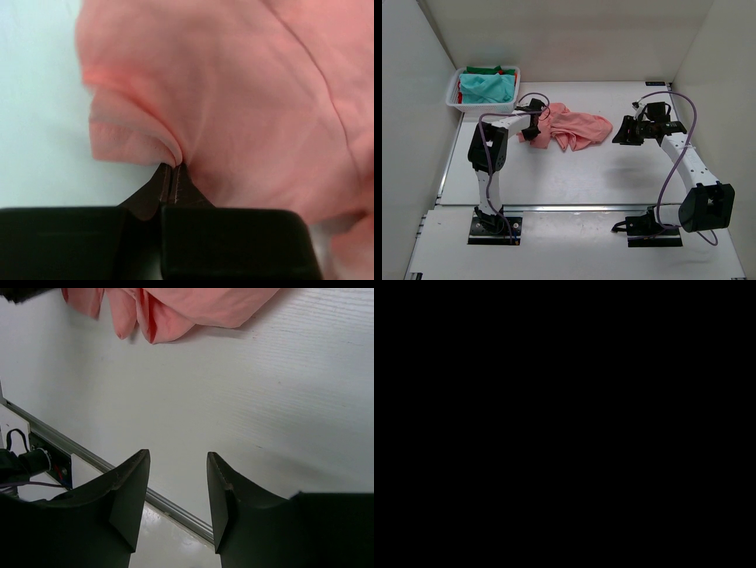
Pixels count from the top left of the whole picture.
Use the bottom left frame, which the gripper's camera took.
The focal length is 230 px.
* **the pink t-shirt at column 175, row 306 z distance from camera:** 25.9 centimeters
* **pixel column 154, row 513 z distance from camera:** 42.0 centimeters
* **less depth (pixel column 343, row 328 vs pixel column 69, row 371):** Pixel column 343, row 328
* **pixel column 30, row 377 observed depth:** 56.5 centimeters
